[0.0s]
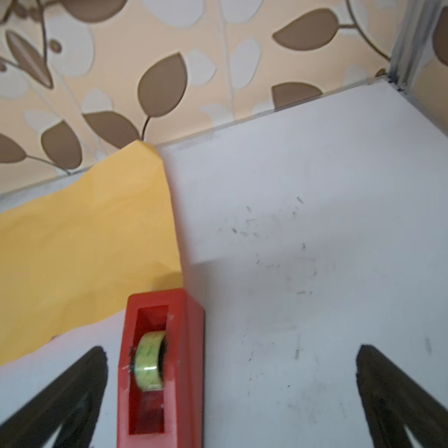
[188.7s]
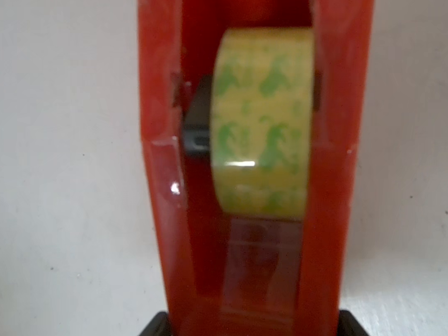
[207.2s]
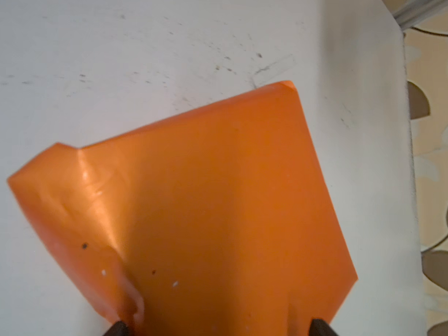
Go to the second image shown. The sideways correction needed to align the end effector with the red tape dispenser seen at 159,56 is 2.1 centimetres left.
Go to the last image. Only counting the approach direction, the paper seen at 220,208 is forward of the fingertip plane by 3.3 centimetres.
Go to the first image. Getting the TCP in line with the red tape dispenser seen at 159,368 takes 5.6 centimetres left and 10.3 centimetres down.
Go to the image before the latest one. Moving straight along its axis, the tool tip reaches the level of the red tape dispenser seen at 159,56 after 0.9 centimetres.
